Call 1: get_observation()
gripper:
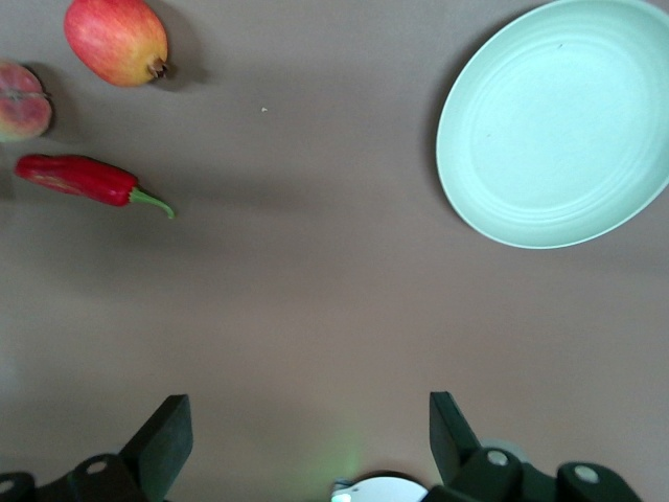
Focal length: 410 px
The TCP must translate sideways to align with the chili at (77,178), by 10.3 inches to the left.
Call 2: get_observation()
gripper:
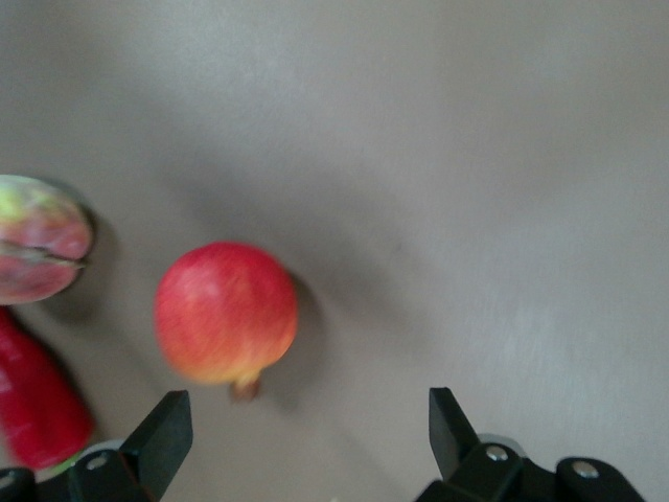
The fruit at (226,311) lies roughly 2.5 inches from the fingertips.
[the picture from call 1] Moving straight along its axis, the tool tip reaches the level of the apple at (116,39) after 7.7 inches.
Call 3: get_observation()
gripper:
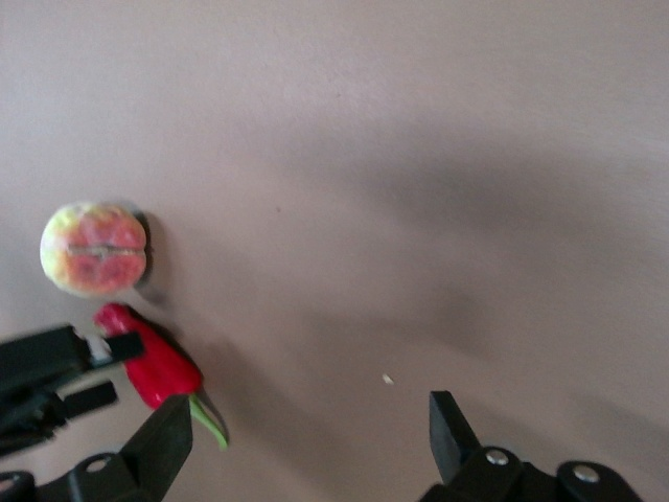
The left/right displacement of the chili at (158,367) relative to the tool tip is 5.0 inches to the left.
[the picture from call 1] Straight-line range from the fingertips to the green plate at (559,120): 14.0 inches.
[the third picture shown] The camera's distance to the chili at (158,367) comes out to 12.4 inches.
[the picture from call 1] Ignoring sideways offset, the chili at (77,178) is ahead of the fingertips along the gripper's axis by 10.9 inches.
